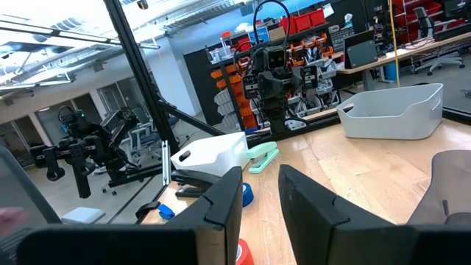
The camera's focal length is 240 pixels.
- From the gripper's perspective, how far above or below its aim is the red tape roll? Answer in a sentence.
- Measured in the wrist cam image, the red tape roll's vertical distance from the end effector's aim line is 20.4 cm down.
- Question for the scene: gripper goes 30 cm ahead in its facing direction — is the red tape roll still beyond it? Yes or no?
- No.
